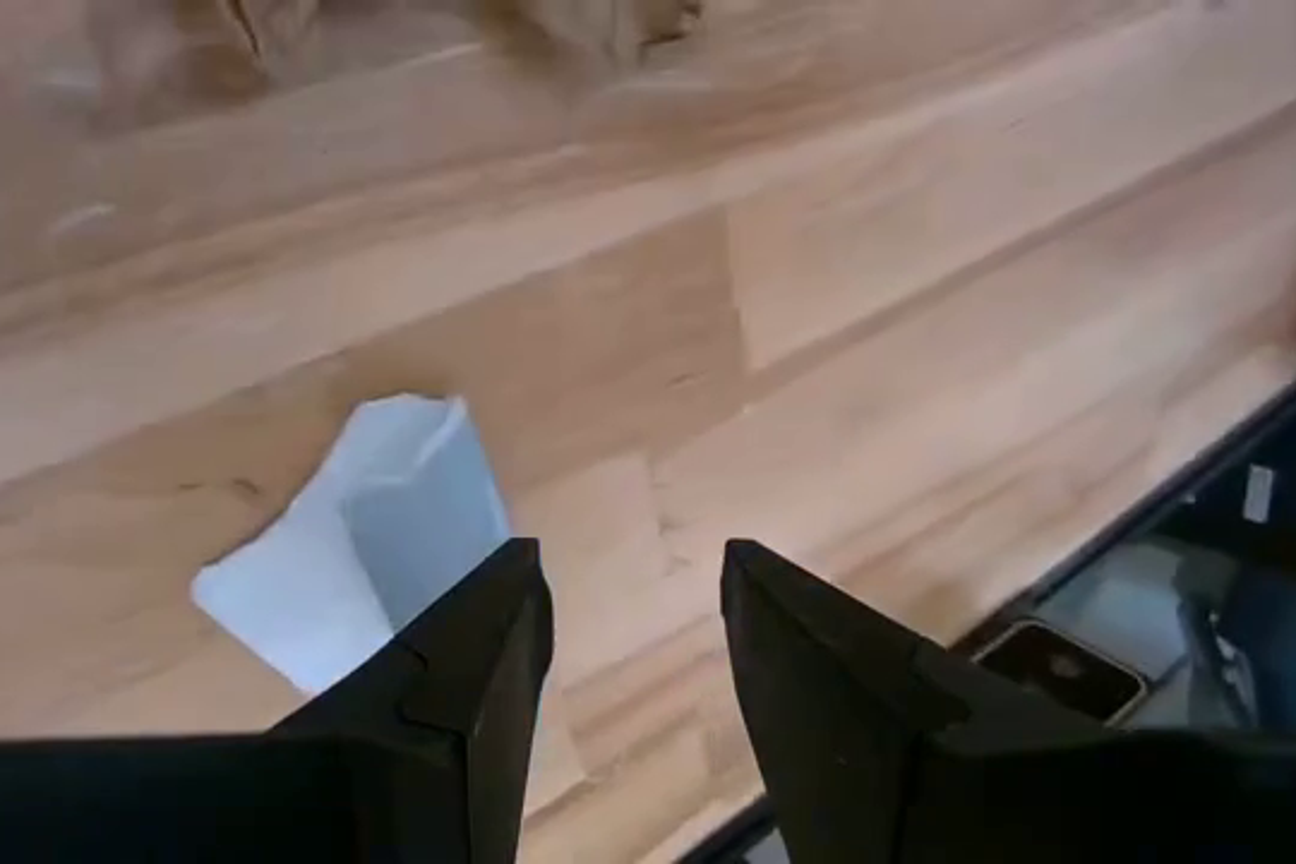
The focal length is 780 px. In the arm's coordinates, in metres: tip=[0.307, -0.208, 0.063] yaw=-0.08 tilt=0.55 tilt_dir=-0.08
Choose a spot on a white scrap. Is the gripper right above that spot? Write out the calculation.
White scrap: pixel (358, 541)
Where the gripper would land: (464, 446)
Offset right in the image ≈ -0.024 m
Offset up in the image ≈ -0.016 m
Image right, in the arm's axes = (cos(yaw), sin(yaw)) = (cos(-0.08), sin(-0.08)) = (0.997, -0.080)
Image up, in the arm's axes = (-sin(yaw), cos(yaw)) = (0.080, 0.997)
Move = offset right × image right + offset up × image up = -0.024 × (0.997, -0.080) + (-0.016) × (0.080, 0.997) = (-0.025, -0.014) m
New position = tip + move = (0.307, -0.208) + (-0.025, -0.014) = (0.282, -0.222) m
Length of the move = √((-0.025)² + (-0.014)²) = 0.029 m
Lined up (within 0.02 m)? 0.029 ≥ 0.02, so no
